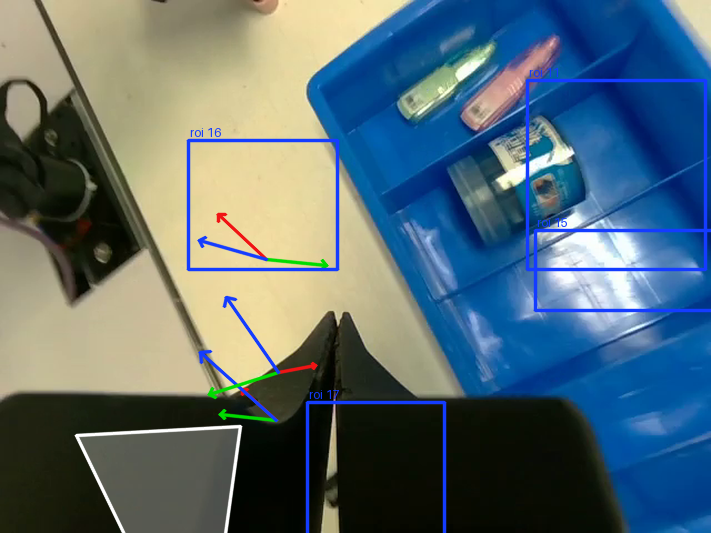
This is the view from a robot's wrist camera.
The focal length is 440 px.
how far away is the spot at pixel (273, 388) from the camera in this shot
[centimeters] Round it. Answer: approximately 8 cm
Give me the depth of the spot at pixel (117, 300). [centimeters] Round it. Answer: approximately 45 cm
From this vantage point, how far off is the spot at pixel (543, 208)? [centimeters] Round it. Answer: approximately 28 cm
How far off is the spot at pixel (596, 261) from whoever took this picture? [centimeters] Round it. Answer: approximately 31 cm
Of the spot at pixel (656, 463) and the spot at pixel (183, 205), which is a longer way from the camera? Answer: the spot at pixel (183, 205)
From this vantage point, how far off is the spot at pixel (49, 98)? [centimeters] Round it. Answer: approximately 49 cm
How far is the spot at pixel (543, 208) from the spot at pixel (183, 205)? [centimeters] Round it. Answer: approximately 33 cm
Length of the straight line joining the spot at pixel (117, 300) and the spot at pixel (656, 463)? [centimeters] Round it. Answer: approximately 49 cm
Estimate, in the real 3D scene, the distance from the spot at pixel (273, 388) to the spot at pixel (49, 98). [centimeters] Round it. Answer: approximately 57 cm
